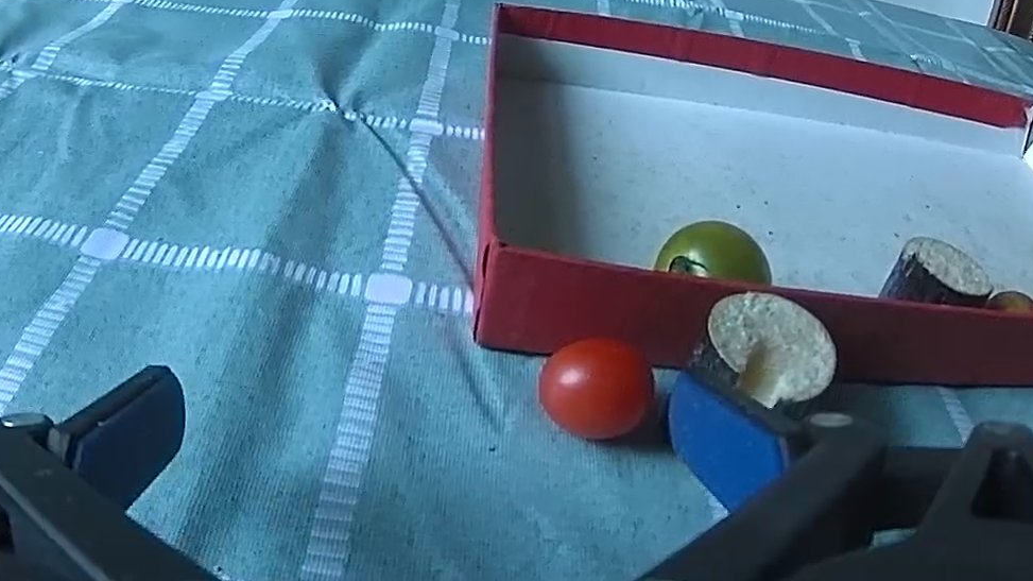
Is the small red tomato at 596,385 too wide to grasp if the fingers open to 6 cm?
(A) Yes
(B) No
(B) No
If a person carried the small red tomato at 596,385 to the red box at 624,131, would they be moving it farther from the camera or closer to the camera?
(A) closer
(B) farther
(B) farther
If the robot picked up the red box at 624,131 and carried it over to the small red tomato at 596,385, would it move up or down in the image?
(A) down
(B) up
(A) down
